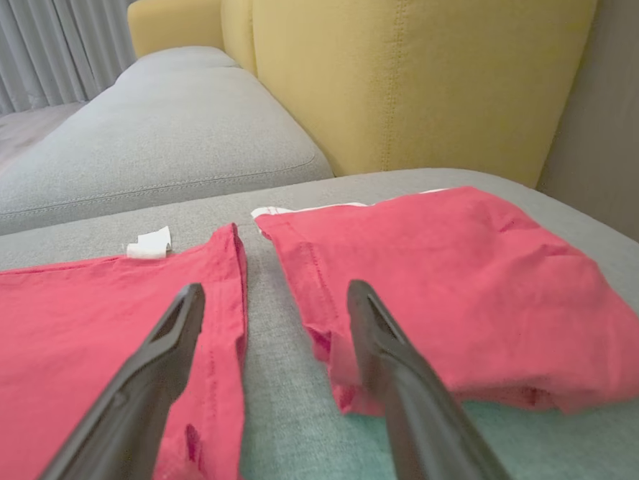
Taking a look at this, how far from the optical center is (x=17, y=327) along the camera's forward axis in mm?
174

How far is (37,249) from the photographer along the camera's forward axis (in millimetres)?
260

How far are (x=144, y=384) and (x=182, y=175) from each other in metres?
0.46

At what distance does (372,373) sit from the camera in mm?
85

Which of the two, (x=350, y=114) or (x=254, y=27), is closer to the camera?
(x=350, y=114)

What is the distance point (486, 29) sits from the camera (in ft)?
1.51

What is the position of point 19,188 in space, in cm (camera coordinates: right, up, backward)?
(-42.3, 7.5, -45.2)

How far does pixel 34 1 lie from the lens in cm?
250.7

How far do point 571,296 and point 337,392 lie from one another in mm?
114

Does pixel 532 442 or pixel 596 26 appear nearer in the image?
pixel 532 442

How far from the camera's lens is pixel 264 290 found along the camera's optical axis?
0.21 m

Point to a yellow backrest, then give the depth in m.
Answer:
(407,70), 0.475 m

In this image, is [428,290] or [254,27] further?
[254,27]

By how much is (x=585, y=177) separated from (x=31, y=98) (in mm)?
3756

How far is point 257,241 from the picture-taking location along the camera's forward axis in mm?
260

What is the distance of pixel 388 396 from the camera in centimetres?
7.8

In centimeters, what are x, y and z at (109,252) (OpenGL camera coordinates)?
(-15.6, -0.9, -24.7)

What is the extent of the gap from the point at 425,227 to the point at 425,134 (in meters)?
0.35
